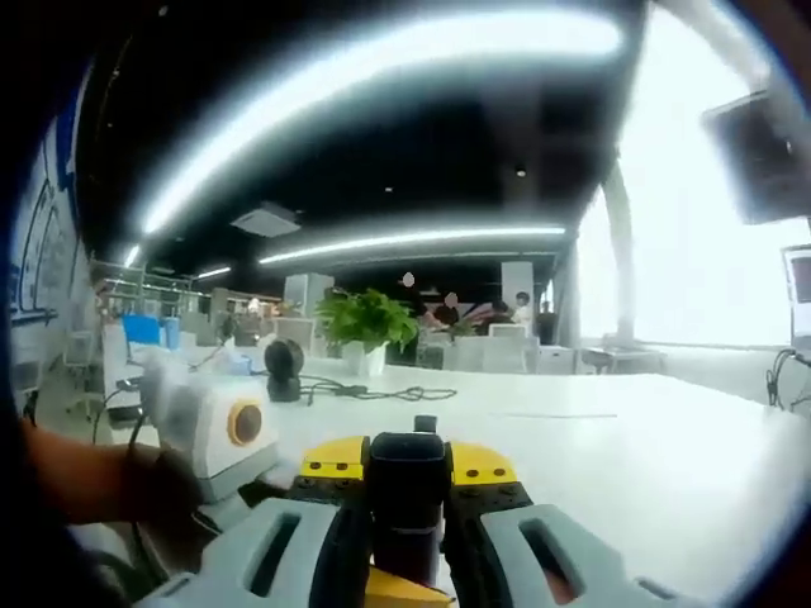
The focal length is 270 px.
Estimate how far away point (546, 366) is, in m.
2.672
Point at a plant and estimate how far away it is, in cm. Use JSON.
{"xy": [370, 317], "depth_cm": 90.9}
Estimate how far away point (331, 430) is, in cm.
40.4
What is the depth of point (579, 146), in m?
1.984
